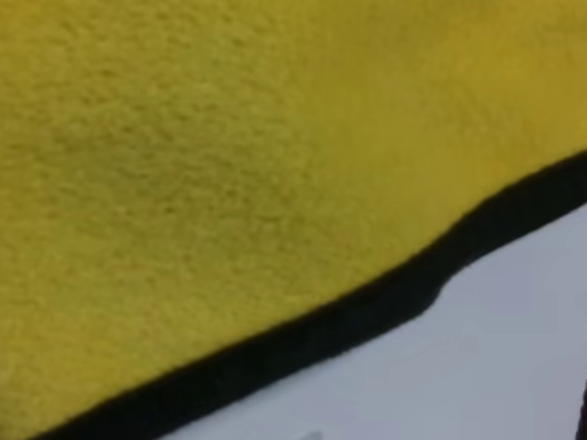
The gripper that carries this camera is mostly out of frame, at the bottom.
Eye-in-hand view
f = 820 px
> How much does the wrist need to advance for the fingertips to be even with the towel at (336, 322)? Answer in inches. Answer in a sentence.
In the pointing direction, the distance still to close between the jaws and the towel at (336, 322) is 1.2 in.
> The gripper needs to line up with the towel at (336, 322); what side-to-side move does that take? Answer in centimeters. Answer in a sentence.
I need to move sideways to line up with the towel at (336, 322), and the move is 1.8 cm right.
